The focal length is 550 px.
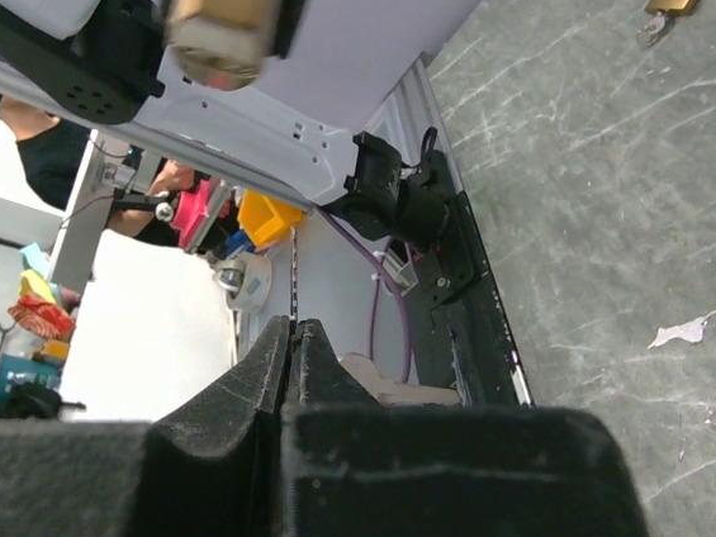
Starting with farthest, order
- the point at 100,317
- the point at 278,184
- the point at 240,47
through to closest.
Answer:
the point at 100,317 → the point at 278,184 → the point at 240,47

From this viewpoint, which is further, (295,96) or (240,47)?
(295,96)

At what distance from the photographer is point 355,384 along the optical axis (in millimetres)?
96

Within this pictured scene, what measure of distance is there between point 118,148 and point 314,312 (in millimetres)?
499

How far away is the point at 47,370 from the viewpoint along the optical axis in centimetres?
253.8

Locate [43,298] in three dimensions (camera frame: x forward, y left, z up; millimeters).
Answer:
(2727, 1626, -155)

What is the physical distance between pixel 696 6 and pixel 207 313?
9.581ft

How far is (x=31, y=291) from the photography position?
2.758m

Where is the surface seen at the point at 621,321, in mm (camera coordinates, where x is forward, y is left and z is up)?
(412, -190, -38)

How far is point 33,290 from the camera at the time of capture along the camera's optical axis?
2768 millimetres

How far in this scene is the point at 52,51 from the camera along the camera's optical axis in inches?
13.82

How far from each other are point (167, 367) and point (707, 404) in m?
2.735

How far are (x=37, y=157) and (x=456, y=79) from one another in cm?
123.5

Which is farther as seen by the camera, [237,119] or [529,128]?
[529,128]

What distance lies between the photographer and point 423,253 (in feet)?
2.043

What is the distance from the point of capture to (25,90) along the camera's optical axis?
0.715 m

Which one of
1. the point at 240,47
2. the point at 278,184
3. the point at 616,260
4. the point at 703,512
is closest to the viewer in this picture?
the point at 240,47

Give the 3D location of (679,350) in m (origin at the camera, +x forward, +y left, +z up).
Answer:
(0.372, -0.209, -0.053)

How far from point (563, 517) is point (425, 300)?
0.574 m

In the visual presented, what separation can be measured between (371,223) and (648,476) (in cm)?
31.3

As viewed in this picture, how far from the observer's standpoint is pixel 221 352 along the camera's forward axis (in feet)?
9.782

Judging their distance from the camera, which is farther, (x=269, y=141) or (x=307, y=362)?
(x=269, y=141)

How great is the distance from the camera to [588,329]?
1.418ft
